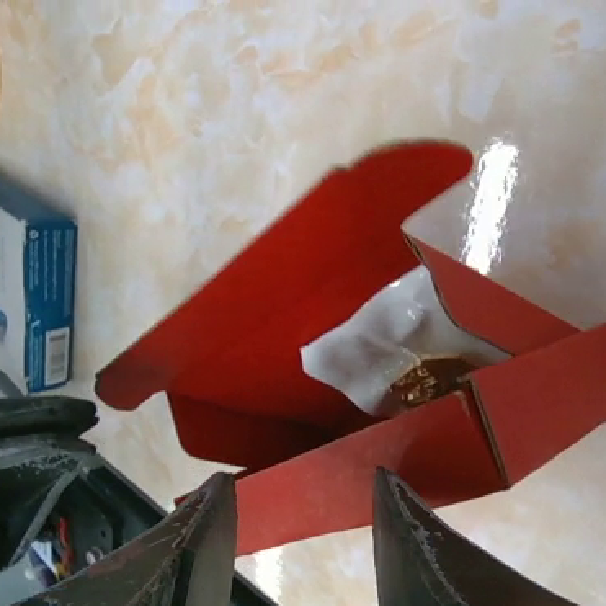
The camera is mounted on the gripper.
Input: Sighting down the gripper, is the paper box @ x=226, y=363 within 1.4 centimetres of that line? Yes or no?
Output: No
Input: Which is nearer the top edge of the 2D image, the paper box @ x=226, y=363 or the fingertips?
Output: The paper box @ x=226, y=363
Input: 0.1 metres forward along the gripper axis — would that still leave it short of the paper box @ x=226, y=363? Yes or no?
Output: No
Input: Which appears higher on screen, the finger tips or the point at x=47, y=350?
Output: The point at x=47, y=350
